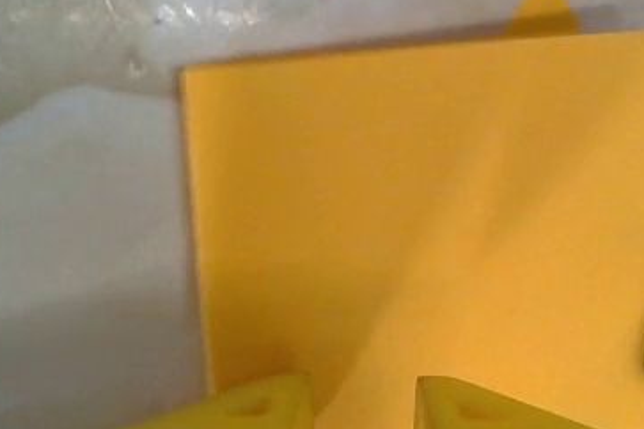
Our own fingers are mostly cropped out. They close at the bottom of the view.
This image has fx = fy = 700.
How long is a straight line from the fingertips to the paper seen at (479, 211) (cm)? Tell me briefly.
Distance is 3.2 cm.

